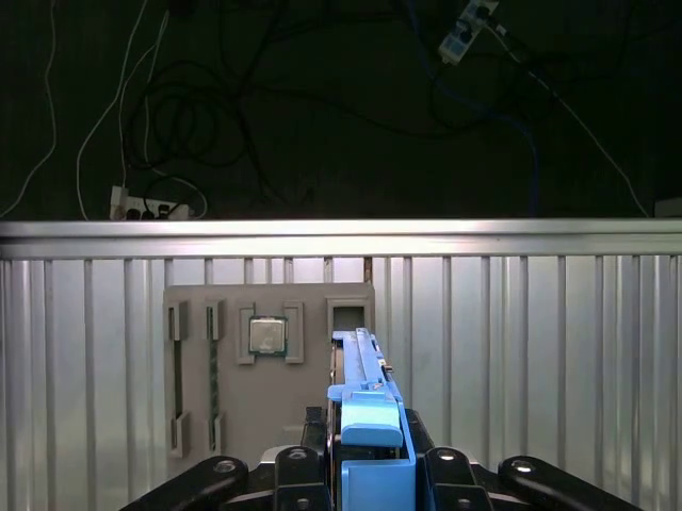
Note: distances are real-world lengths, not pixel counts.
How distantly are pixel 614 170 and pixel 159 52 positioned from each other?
4.624 feet

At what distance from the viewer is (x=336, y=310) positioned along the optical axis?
16.09 inches

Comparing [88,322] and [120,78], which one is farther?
[120,78]

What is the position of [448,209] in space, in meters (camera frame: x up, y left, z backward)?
(0.157, -0.321, -1.266)

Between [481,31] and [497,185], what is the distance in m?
0.46

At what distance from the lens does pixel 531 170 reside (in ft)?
4.16

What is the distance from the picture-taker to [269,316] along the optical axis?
0.40 m

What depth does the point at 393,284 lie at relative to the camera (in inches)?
16.57

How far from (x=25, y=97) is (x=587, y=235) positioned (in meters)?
1.50

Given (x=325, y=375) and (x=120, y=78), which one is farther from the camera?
(x=120, y=78)

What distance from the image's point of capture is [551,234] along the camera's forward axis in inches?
16.69

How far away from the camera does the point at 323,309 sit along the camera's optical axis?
0.41 meters

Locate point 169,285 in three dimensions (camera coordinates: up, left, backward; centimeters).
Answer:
(-2.4, 16.6, -40.8)

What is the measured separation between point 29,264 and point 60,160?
102.1 centimetres

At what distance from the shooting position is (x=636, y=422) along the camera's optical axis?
1.406 feet

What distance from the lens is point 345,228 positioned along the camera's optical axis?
0.42 meters

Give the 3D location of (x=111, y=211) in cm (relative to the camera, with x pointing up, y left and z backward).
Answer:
(14.8, 67.9, -123.6)

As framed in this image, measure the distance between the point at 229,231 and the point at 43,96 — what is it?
1206 millimetres

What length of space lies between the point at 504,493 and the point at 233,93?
51.26 inches

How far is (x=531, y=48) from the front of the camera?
1.25 meters

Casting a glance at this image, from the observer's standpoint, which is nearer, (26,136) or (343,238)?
(343,238)
